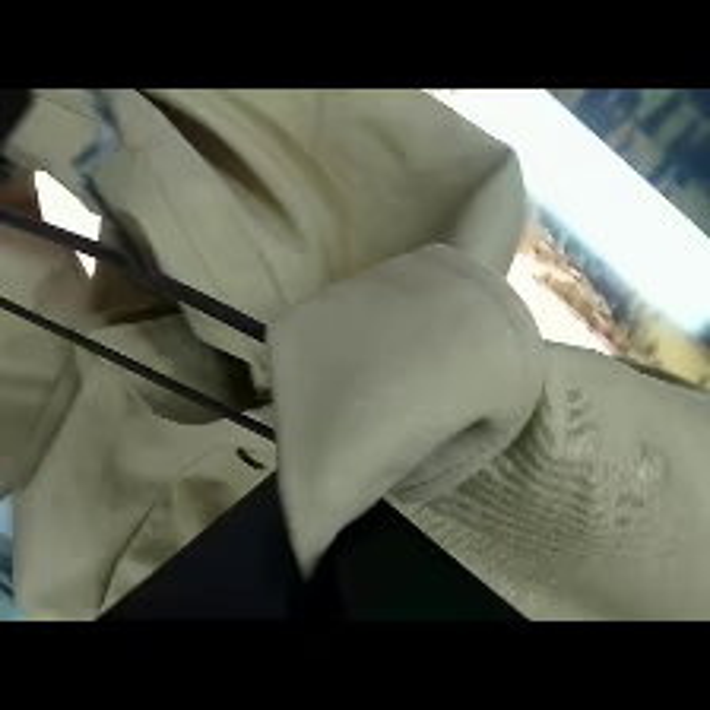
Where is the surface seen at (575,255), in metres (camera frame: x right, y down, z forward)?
(0.175, -0.089, 0.474)

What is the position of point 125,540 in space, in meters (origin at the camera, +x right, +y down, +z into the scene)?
(-0.110, 0.090, 0.440)

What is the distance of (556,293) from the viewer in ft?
1.563

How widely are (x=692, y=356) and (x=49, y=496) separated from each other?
1.362 ft

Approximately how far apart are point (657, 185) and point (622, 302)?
0.252 feet

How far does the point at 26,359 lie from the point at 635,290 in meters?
0.385

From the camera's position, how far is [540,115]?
46.4 centimetres

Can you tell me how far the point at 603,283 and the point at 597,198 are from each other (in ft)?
0.181

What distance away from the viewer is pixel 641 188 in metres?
0.468

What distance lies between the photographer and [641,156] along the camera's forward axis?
46.5 centimetres

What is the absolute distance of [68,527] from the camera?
1.414 ft

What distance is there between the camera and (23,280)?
417mm

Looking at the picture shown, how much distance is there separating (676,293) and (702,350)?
0.041 m

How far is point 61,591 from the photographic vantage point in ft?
1.437

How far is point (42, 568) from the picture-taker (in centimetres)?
43.3

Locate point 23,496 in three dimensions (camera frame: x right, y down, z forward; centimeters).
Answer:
(-16.5, 6.1, 42.3)

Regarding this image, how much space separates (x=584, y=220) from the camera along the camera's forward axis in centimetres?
47.2
